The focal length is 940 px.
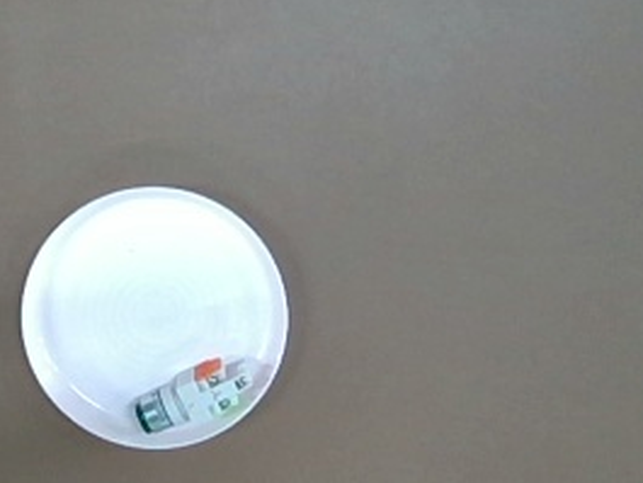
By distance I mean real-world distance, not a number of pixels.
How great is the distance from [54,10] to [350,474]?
38.9 cm

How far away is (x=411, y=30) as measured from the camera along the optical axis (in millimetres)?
656

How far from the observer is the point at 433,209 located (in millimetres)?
672

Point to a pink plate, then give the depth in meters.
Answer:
[129, 297], 0.652 meters

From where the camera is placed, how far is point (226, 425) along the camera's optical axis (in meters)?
0.652

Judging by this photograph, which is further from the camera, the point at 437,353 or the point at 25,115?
the point at 437,353

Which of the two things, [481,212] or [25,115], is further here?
[481,212]

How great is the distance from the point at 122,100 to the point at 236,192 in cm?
10.2

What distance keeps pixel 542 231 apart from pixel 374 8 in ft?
0.635

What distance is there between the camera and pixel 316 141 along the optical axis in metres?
0.658

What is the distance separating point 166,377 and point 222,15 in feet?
0.836

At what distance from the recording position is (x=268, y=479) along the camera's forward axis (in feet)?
2.235

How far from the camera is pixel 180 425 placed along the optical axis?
644mm

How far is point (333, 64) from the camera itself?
0.653 m

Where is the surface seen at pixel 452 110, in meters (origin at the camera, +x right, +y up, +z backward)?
(0.087, 0.090, -0.666)

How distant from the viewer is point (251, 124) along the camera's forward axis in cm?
65.1

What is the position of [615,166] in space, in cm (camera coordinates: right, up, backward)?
(19.9, 5.1, -68.3)
